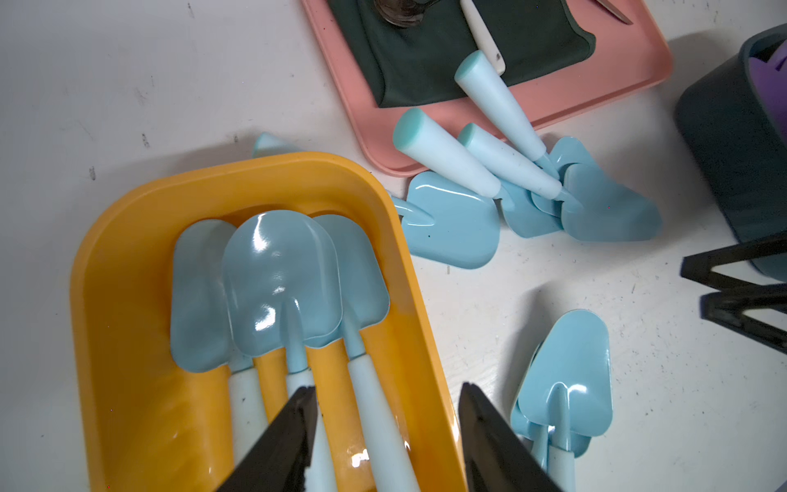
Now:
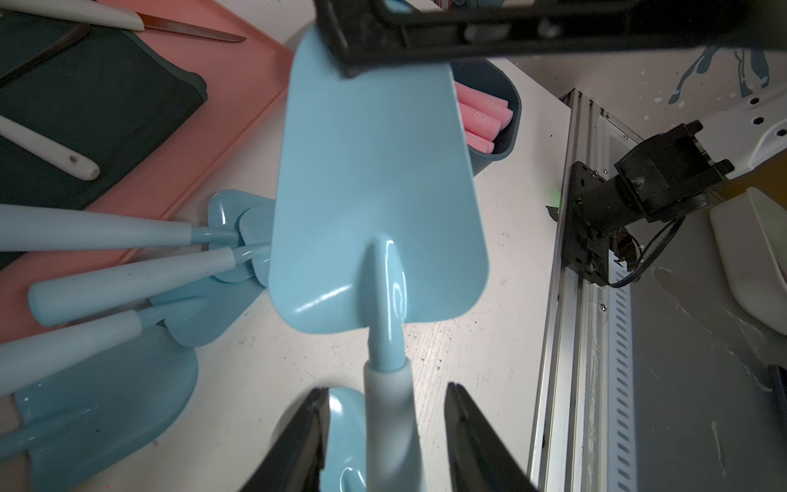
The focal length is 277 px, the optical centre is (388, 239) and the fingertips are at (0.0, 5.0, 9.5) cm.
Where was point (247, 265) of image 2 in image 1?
[556, 204]
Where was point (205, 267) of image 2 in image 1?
[542, 184]
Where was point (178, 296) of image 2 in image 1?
[507, 190]
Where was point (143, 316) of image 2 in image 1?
[499, 187]
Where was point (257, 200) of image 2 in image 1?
[590, 161]
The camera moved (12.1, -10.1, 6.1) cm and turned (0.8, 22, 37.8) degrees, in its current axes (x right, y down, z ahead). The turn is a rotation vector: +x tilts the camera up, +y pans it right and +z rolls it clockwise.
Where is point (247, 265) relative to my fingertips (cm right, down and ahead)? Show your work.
Same point in image 1: (556, 204)
Lens distortion: small
Corrected for the turn = (556, 204) rotated by (-0.8, -22, -37.8) degrees = (393, 159)
Disparity in x = 393 - 247 = 146 px
Pixels from centre = 393 - 388 = 5 px
Depth = (focal length * move right - pixels from centre * move ahead) / disparity = (277 * 12.1 - 5 * 6.1) / 146 = (3351.7 - 30.5) / 146 = 3321.2 / 146 = 22.7 cm
Right of the camera = (x - centre x) * depth / focal length = (247 - 388) * 22.7 / 277 = -11.6 cm
Down from the camera = (y - centre y) * depth / focal length = (265 - 239) * 22.7 / 277 = 2.1 cm
Offset = (right, down, depth) - fingertips = (-11.6, 2.1, 22.7) - (0.0, 5.0, 9.5) = (-11.6, -2.9, 13.2) cm
Between the fingers? no
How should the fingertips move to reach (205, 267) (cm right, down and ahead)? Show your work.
Same point in image 1: (542, 184)
Lens distortion: small
Corrected for the turn = (542, 184) rotated by (-0.8, -22, -37.8) degrees = (373, 150)
Disparity in x = 373 - 205 = 168 px
Pixels from centre = 373 - 388 = -15 px
Depth = (focal length * move right - pixels from centre * move ahead) / disparity = (277 * 12.1 - (-15) * 6.1) / 168 = (3351.7 - (-91.5)) / 168 = 3443.2 / 168 = 20.5 cm
Right of the camera ≈ -13.6 cm
Down from the camera ≈ 1.9 cm
Offset = (right, down, depth) - fingertips = (-13.6, 1.9, 20.5) - (0.0, 5.0, 9.5) = (-13.6, -3.1, 11.0) cm
Between the fingers? no
